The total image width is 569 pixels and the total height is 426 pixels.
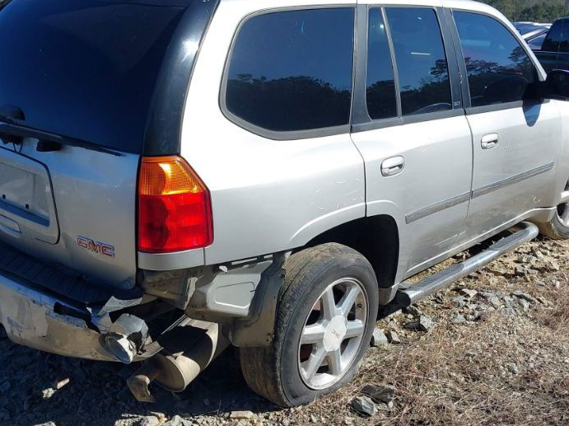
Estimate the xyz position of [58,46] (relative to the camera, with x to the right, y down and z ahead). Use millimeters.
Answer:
(-998, -733, 2992)

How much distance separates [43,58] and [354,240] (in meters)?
1.81

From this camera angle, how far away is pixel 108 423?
10.6 feet

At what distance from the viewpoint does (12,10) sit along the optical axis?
11.1 feet

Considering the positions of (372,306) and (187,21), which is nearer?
(187,21)

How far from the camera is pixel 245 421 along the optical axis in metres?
3.29

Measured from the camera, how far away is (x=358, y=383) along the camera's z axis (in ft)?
11.9

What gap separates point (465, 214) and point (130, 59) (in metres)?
2.29

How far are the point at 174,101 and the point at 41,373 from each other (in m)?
1.82

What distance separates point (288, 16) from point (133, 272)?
4.35ft

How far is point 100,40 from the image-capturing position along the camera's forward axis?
9.38 ft

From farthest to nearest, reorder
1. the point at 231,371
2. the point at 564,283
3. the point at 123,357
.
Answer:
the point at 564,283 → the point at 231,371 → the point at 123,357

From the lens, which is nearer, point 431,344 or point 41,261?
point 41,261

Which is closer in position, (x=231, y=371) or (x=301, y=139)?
(x=301, y=139)

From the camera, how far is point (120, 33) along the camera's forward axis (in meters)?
2.83

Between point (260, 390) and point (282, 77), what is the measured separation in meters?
1.45

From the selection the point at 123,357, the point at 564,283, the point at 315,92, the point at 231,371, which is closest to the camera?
the point at 123,357

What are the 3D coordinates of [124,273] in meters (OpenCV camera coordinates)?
(-0.63, 0.24, 2.69)

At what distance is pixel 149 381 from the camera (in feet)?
9.44

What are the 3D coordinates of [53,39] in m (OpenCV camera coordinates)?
(-1.03, -0.78, 3.03)

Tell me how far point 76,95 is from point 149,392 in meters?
1.28

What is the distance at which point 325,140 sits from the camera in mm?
3143

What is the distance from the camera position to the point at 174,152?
257 cm
